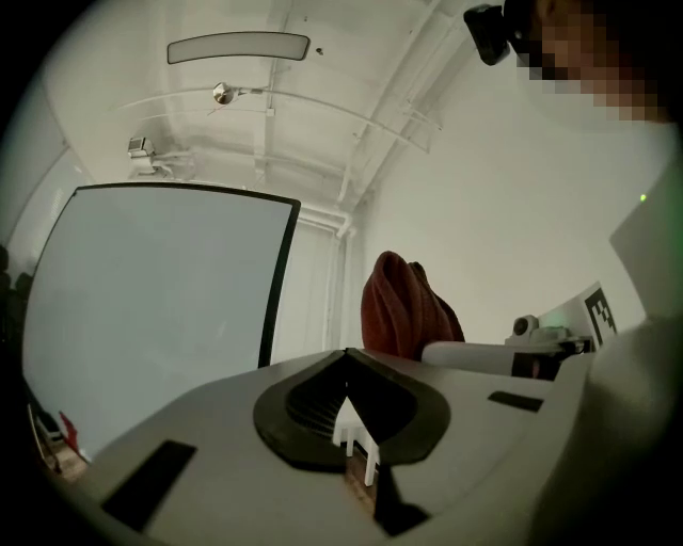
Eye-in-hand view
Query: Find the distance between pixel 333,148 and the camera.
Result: 1.90 meters
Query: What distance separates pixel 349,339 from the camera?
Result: 1.79 meters
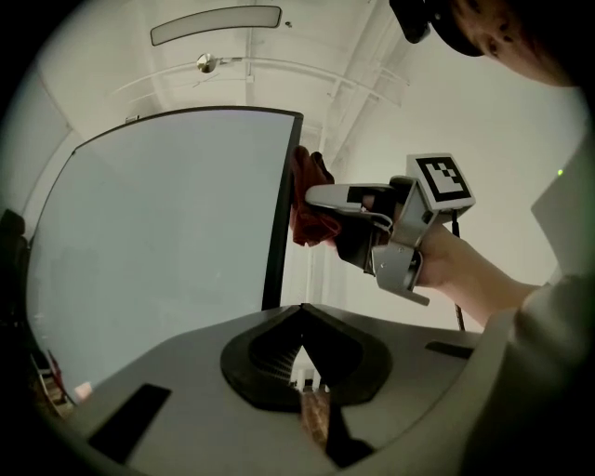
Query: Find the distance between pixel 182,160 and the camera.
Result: 0.19 meters
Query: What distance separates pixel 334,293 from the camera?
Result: 1.66 meters
